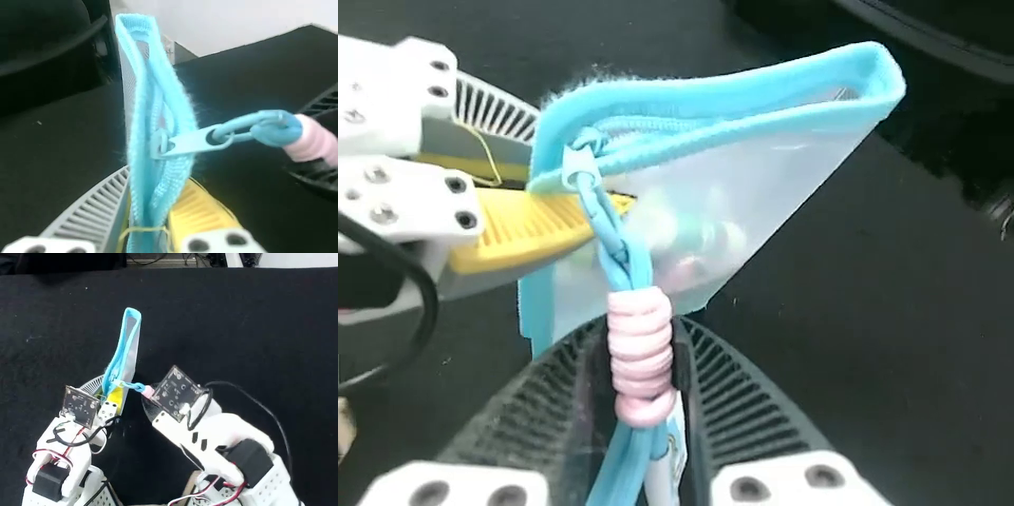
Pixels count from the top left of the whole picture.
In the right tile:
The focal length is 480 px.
Q1. how big is the pink coil at (642, 354) lengthwise
(in centimeters) Round it.
A1. 3 centimeters

Q2. depth from camera for the pink coil at (642, 354)
(in centimeters) Round it.
A2. 12 centimeters

Q3. teleop here, will the pink coil at (642, 354) fit between the pads at 3 centimeters open? Return a boolean.
A3. true

